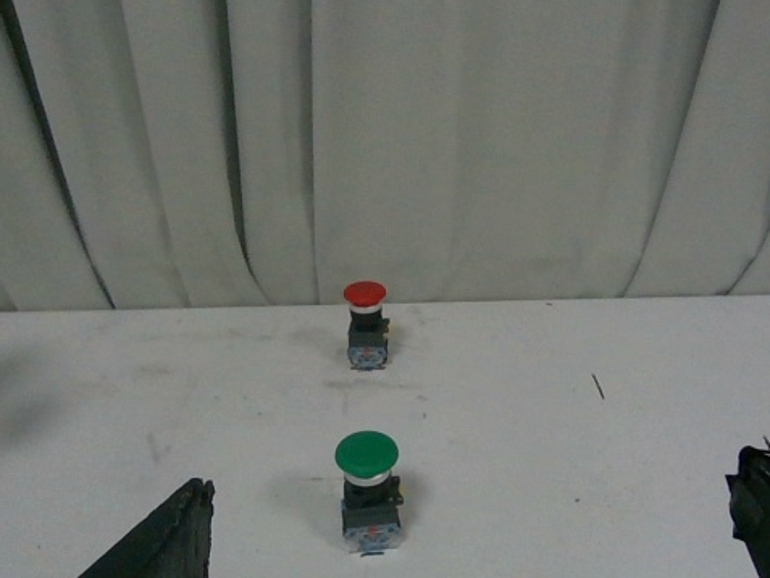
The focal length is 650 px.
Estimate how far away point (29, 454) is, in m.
0.505
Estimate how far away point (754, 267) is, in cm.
67.4
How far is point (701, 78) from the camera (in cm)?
54.7
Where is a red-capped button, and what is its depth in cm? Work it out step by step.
Pixel: (365, 293)
Opposite edges: (344, 294), (385, 294)
Size in pixels = 385 - 344 = 41 px
Physical size ≈ 3.5 cm
Depth = focal length · physical size / size in pixels = 650 · 3.5 / 41 = 55.5 cm
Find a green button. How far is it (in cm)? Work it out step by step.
Pixel: (365, 454)
Opposite edges: (336, 455), (397, 455)
Size in pixels = 397 - 336 = 61 px
Physical size ≈ 3.6 cm
Depth = focal length · physical size / size in pixels = 650 · 3.6 / 61 = 38.4 cm
